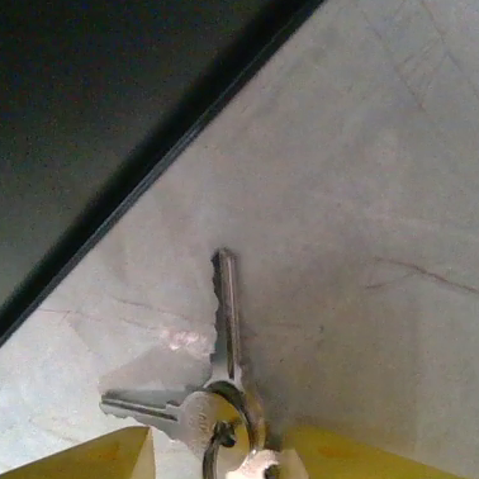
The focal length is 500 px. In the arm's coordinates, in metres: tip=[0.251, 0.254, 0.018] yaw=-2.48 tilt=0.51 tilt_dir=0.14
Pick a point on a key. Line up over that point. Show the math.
Key: pixel (224, 321)
Where the gripper would land: (226, 439)
Gap right in the picture ≈ -0.001 m
Gap up in the picture ≈ 0.023 m
Picture right, in the arm's axes = (cos(yaw), sin(yaw)) = (cos(-2.48), sin(-2.48)) = (-0.789, -0.614)
Picture up, in the arm's axes = (-sin(yaw), cos(yaw)) = (0.614, -0.789)
Move = gap right * picture right + gap up * picture up = -0.001 * (-0.789, -0.614) + 0.023 * (0.614, -0.789) = (0.015, -0.018) m
New position = tip + move = (0.251, 0.254) + (0.015, -0.018) = (0.266, 0.236) m
Length of the move = sqrt(0.015^2 + (-0.018)^2) = 0.023 m
Lined up to begin with (within 0.02 m)? 0.023 >= 0.02, so no
